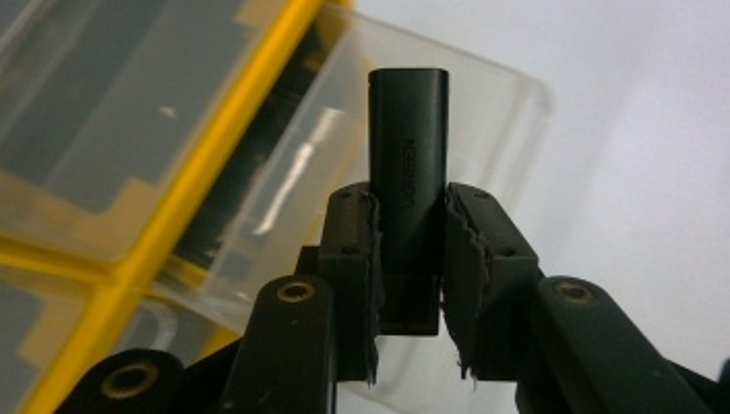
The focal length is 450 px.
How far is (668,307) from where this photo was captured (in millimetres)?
221

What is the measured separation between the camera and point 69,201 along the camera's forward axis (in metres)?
0.133

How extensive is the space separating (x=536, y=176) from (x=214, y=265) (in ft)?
0.588

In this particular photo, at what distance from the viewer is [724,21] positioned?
0.860 ft

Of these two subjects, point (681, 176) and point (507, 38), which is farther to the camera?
point (507, 38)

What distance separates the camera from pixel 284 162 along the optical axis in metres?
0.159

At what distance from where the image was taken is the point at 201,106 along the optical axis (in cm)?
13.8

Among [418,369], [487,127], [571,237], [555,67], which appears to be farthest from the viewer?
[555,67]

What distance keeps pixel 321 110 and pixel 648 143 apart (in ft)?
0.620

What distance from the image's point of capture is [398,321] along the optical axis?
0.318ft

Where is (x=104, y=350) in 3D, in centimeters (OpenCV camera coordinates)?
(-7.6, 4.2, 13.0)

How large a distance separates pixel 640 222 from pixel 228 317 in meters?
0.212

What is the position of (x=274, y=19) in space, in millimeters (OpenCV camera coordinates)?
(-30, -61, 147)

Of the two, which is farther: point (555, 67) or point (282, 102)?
point (555, 67)

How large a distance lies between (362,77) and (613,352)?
0.503 ft

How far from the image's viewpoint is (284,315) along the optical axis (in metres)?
0.066

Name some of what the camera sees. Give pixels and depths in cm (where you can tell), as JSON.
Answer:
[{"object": "open clear drawer", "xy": [491, 133]}, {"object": "small black plug-like adapter", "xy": [408, 179], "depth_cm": 9.1}]

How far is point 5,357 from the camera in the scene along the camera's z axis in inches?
4.46
